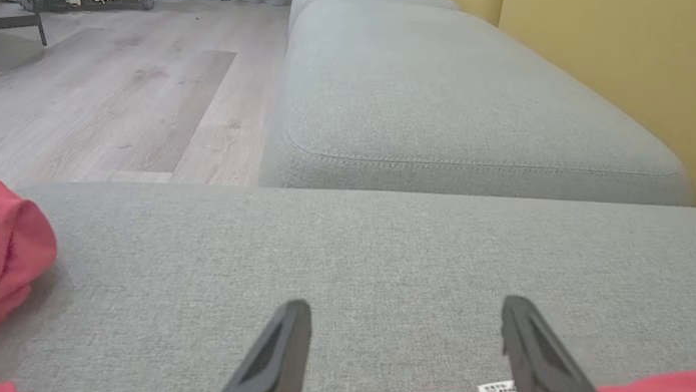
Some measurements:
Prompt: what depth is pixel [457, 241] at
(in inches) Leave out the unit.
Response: 13.1

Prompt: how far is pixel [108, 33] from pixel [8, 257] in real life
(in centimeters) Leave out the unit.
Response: 253.1

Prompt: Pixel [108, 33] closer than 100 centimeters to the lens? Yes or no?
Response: No

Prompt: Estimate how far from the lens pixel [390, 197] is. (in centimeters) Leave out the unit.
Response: 41.3

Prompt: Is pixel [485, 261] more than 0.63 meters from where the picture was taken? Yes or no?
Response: No

